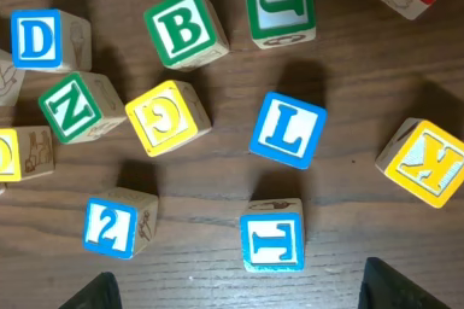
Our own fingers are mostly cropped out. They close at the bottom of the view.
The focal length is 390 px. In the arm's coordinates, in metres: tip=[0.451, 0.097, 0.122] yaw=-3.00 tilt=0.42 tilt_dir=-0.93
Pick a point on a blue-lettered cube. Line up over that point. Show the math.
Blue-lettered cube: at (291, 118)
Spot straight below the gripper: (272, 216)
Gap right in the image ~ 0.009 m
Gap up in the image ~ 0.047 m
Image right, in the arm's axes = (cos(yaw), sin(yaw)) = (cos(-3.00), sin(-3.00)) = (-0.990, -0.141)
Image up, in the arm's axes = (-sin(yaw), cos(yaw)) = (0.141, -0.990)
Move = gap right * image right + gap up * image up = 0.009 * (-0.990, -0.141) + 0.047 * (0.141, -0.990) = (-0.002, -0.048) m
Goal = tip + move = (0.451, 0.097) + (-0.002, -0.048) = (0.449, 0.049) m
Distance to move = sqrt((-0.002)**2 + (-0.048)**2) = 0.048 m
Lined up already (within 0.02 m)? 0.048 >= 0.02, so no
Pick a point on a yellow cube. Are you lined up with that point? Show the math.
Yellow cube: at (165, 112)
Spot straight below the gripper: (272, 216)
Gap right in the image ~ -0.053 m
Gap up in the image ~ 0.050 m
Image right, in the arm's axes = (cos(yaw), sin(yaw)) = (cos(-3.00), sin(-3.00)) = (-0.990, -0.141)
Image up, in the arm's axes = (-sin(yaw), cos(yaw)) = (0.141, -0.990)
Move = gap right * image right + gap up * image up = -0.053 * (-0.990, -0.141) + 0.050 * (0.141, -0.990) = (0.060, -0.042) m
Goal = tip + move = (0.451, 0.097) + (0.060, -0.042) = (0.511, 0.055) m
Distance to move = sqrt(0.060**2 + (-0.042)**2) = 0.073 m
Lined up (within 0.02 m)? 0.073 >= 0.02, so no
